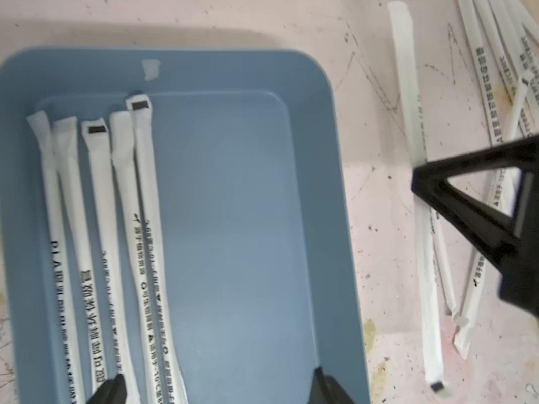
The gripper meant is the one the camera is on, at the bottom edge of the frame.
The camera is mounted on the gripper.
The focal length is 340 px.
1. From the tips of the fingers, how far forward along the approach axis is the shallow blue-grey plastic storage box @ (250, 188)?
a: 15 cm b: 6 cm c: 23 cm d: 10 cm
a
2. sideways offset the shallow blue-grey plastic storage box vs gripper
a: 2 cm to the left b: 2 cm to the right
b
